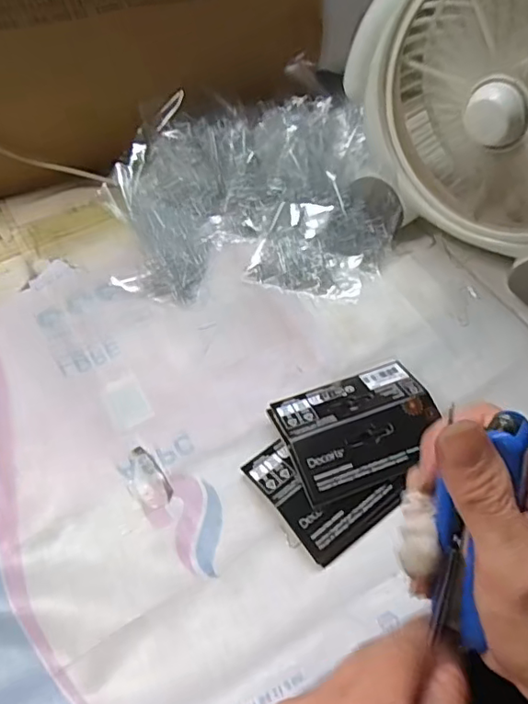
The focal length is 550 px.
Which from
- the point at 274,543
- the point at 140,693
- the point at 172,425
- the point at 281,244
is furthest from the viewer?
the point at 281,244

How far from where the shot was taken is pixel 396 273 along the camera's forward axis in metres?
0.45

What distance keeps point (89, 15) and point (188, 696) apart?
1.558ft

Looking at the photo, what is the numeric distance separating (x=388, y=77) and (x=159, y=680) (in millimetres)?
422

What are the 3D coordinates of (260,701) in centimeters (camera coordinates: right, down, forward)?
(-0.2, 18.0, 28.4)

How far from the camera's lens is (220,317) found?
437 mm

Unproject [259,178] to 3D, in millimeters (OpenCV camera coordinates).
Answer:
(-4, -151, 483)

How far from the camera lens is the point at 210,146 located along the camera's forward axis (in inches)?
19.73

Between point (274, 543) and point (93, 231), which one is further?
point (93, 231)

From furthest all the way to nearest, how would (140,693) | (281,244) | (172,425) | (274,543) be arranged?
(281,244), (172,425), (274,543), (140,693)

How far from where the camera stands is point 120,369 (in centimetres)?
42.0

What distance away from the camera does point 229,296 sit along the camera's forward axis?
1.469 ft

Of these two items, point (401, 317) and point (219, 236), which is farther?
point (219, 236)

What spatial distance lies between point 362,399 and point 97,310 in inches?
8.86

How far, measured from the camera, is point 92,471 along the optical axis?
1.229 feet

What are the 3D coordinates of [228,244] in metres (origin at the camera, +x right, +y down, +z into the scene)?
(-0.031, -0.094, 0.482)

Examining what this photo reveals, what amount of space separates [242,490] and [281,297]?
16.0 cm

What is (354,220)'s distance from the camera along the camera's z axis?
454 mm

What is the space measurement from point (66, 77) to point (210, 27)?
0.413 feet

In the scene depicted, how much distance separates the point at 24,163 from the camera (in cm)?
49.7

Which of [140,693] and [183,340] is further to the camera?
[183,340]

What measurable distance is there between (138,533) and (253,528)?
0.07m

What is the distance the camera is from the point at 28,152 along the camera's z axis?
490mm
